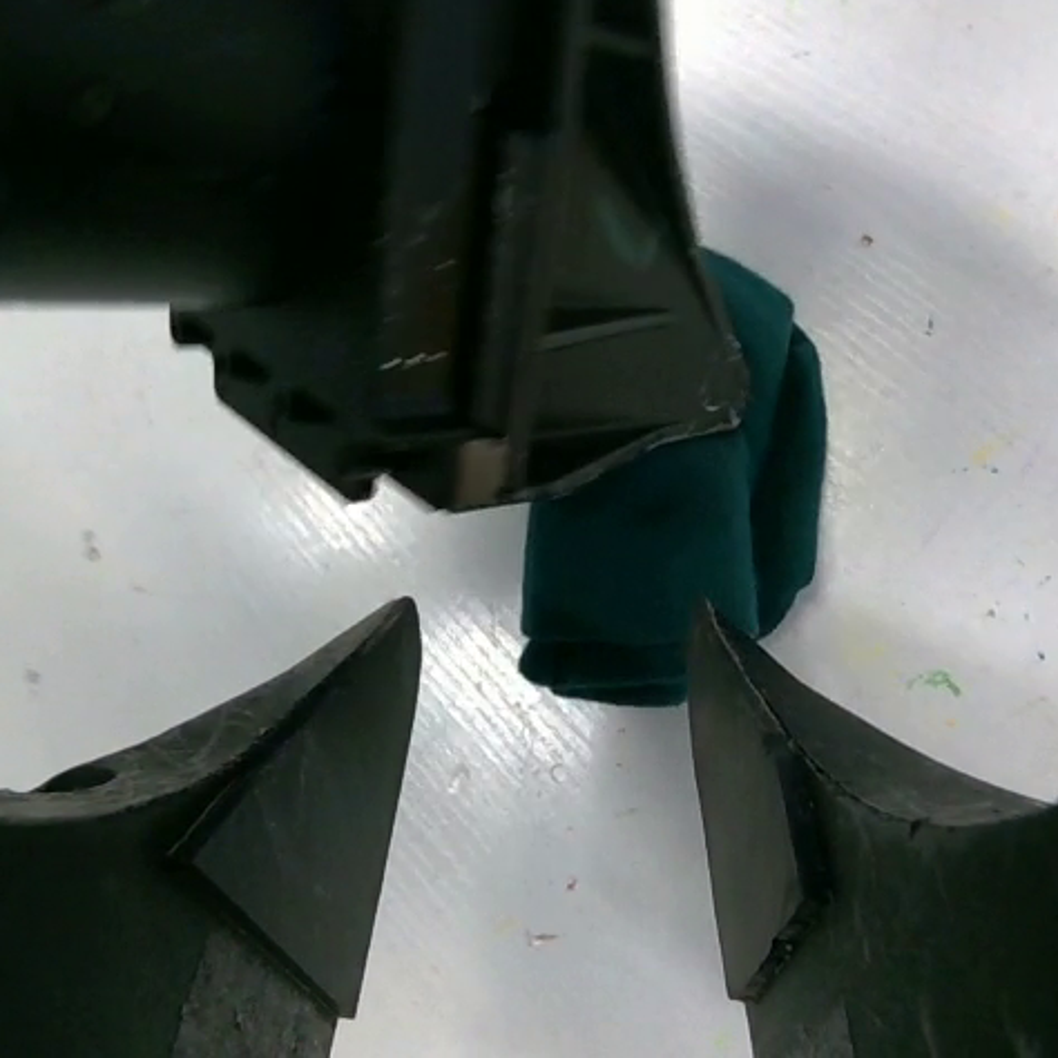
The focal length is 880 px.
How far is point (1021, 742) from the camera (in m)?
0.183
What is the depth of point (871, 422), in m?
0.200
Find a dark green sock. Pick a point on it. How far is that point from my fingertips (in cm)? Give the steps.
Where the fingertips would meet: pixel (549, 627), depth ~ 14.9 cm
Dark green sock: pixel (708, 516), depth ~ 17.2 cm
Ahead = object depth - fingertip depth = 17.2 - 14.9 = 2.3 cm
Right of the fingertips ~ 3.0 cm
Down from the fingertips ~ -1.9 cm
Distance = sqrt(ahead**2 + right**2 + down**2) = sqrt(2.3**2 + 3.0**2 + (-1.9)**2) = 4.2 cm
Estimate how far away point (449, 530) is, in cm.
22.3
